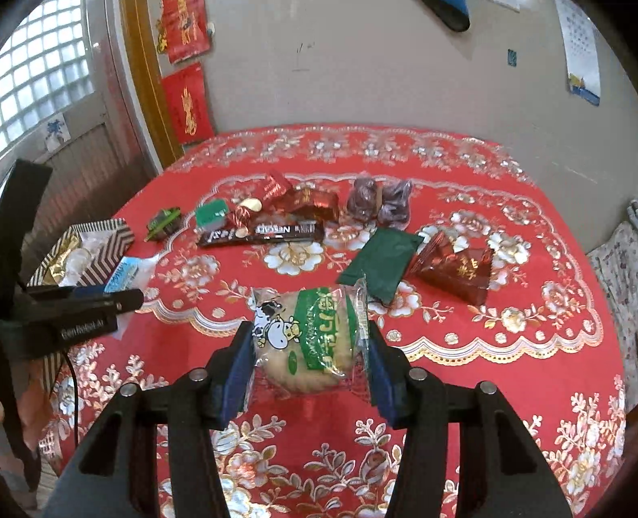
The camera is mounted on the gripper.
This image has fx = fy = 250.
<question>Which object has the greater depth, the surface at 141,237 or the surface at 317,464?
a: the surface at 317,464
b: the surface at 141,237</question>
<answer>b</answer>
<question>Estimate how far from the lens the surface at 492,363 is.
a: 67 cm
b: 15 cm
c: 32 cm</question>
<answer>b</answer>
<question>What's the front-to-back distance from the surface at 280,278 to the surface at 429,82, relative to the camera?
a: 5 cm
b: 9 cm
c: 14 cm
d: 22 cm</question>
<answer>d</answer>
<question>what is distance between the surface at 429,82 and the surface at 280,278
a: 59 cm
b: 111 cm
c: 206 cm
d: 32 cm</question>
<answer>a</answer>
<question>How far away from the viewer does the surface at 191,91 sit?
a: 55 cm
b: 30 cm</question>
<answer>a</answer>
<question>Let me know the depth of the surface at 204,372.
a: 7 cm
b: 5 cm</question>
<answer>a</answer>
